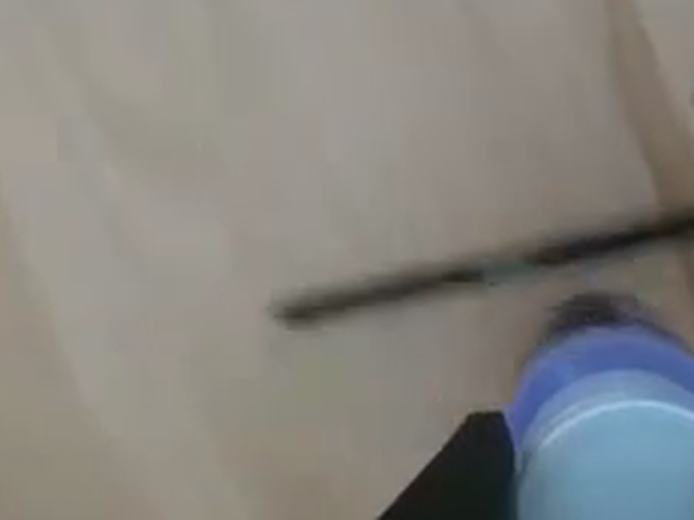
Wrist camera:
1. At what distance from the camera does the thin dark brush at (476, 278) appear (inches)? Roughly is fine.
9
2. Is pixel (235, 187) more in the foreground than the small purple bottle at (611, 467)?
No
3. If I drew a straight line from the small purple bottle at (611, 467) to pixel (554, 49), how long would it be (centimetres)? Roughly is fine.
14
